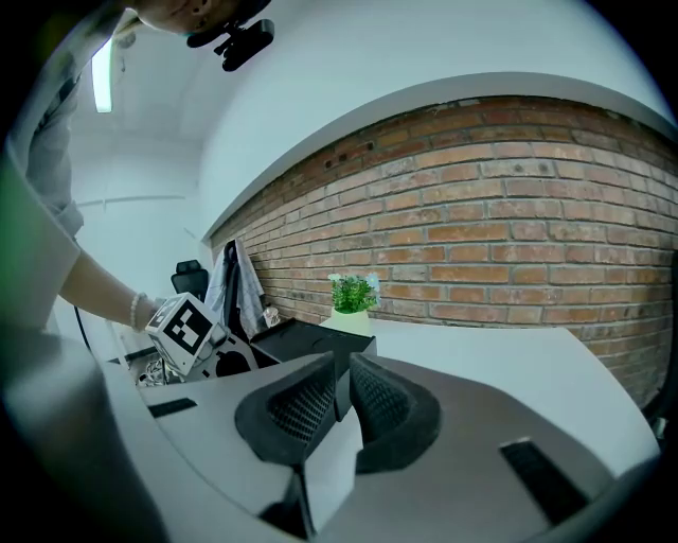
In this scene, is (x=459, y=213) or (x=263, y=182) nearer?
(x=459, y=213)

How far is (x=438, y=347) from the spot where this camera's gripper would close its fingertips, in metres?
0.379

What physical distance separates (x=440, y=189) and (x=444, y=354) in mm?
440

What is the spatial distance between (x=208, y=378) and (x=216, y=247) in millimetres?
2204

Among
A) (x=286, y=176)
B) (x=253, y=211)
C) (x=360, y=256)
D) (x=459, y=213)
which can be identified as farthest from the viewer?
(x=253, y=211)

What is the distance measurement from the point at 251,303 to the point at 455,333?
41.15 inches

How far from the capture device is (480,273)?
0.351 metres

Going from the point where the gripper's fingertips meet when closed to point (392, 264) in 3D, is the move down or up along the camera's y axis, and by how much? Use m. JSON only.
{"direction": "up", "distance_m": 0.076}

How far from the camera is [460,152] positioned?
0.321m

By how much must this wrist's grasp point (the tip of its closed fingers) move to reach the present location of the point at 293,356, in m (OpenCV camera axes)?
(-0.071, 0.094, 0.144)

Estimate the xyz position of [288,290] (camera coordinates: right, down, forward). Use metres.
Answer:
(-0.288, 0.105, 0.876)

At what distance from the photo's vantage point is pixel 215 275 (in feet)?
3.009

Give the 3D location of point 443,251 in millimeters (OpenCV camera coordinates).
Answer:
(298, -57, 406)

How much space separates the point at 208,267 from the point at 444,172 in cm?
284.9

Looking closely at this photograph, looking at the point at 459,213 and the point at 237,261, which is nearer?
the point at 459,213

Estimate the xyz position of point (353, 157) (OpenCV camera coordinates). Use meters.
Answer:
(0.052, -0.426, 0.518)

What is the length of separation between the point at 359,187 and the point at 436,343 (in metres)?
0.552

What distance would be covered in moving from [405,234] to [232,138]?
1.440 metres

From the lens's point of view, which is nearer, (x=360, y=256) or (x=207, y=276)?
(x=360, y=256)

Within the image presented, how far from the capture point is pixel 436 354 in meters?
0.319

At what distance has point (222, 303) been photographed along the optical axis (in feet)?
3.065

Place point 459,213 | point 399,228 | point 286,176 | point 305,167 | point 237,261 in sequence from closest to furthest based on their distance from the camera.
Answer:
1. point 459,213
2. point 399,228
3. point 305,167
4. point 286,176
5. point 237,261

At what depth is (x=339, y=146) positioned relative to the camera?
1.772 feet

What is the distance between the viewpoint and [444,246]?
0.402m

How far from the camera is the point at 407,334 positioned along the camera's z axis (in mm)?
438

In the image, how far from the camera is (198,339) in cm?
16.4

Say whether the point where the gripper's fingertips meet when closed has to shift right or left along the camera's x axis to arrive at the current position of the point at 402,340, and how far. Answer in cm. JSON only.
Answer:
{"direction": "right", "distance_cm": 18.5}
